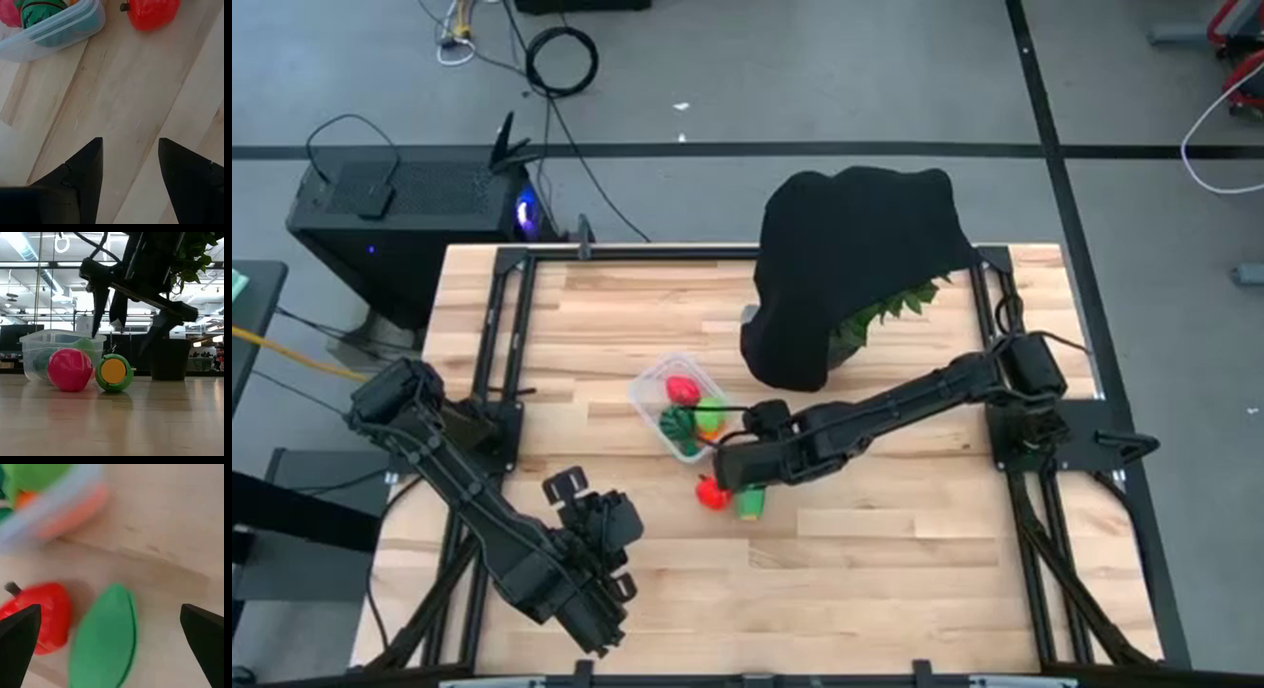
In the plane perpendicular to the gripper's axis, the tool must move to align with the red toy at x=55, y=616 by 0.039 m left and 0.022 m down.
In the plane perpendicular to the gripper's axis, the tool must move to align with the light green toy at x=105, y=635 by 0.003 m left and 0.029 m down.
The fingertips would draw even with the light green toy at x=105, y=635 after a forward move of 0.017 m.
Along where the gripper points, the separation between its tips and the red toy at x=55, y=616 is 0.031 m.
